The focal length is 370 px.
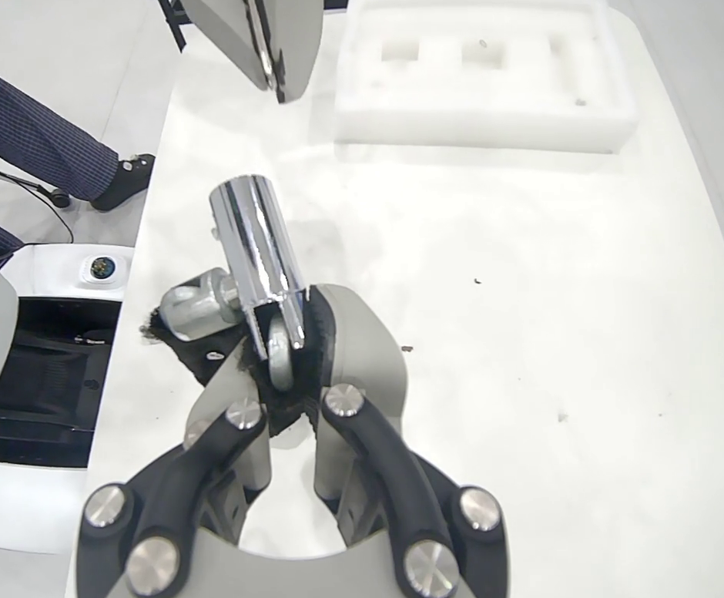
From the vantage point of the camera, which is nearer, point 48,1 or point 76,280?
point 76,280

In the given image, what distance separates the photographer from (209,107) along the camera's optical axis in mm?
450

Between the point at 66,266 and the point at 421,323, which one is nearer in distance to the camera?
the point at 421,323

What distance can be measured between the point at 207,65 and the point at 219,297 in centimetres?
53.2

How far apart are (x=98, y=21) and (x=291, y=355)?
2269mm

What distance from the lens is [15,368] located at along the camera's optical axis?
1.951 ft

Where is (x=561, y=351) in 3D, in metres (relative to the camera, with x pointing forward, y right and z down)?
(0.341, 0.171, 0.047)

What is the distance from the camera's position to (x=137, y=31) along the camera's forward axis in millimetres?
1474

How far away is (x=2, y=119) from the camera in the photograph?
74.9 centimetres

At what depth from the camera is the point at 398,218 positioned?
0.39 meters

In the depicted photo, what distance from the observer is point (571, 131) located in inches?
15.70

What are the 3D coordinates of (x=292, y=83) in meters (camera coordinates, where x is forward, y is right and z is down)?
(0.122, -0.024, -0.072)

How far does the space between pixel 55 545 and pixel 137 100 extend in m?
1.49

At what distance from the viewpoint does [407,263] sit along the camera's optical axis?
0.37 meters

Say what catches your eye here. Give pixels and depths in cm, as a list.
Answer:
- white foam tray [482,69]: 41.7 cm
- lock [253,240]: 9.8 cm

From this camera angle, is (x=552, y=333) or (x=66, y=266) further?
(x=66, y=266)

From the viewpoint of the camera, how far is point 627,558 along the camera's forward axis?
0.28 metres

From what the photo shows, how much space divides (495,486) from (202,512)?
294 mm
